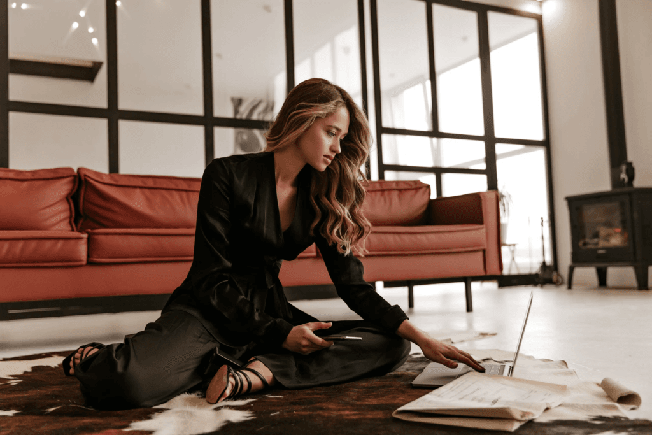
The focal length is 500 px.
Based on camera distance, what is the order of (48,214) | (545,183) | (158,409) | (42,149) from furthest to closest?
(545,183) > (42,149) > (48,214) > (158,409)

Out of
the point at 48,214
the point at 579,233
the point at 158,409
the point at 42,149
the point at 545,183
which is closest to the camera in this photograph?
the point at 158,409

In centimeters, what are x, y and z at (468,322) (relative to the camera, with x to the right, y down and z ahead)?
(74, 54, 261)

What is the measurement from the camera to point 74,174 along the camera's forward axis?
2768 millimetres

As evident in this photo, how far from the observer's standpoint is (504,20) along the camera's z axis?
5.75 meters

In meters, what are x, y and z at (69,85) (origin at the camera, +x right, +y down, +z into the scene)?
(-1.93, -1.00, 3.79)

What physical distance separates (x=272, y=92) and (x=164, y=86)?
0.93m

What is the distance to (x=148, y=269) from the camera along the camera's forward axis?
2.40m

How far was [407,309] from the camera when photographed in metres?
3.43

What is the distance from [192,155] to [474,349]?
308cm

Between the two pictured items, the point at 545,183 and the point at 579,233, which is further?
the point at 545,183

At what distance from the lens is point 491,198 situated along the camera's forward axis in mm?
3328

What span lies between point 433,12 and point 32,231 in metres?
4.60

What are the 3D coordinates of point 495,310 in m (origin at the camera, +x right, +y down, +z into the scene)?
(1.06, 0.58, 3.13)

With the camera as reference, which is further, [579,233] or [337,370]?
[579,233]

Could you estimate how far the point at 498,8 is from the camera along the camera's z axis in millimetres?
5727

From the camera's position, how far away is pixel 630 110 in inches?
193

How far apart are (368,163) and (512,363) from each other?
346 cm

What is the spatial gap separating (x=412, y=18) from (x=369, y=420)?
5.00 metres

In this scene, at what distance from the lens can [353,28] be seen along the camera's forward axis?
495cm

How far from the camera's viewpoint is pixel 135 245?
236 centimetres

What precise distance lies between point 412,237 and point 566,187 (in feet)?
10.8

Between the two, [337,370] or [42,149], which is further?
[42,149]
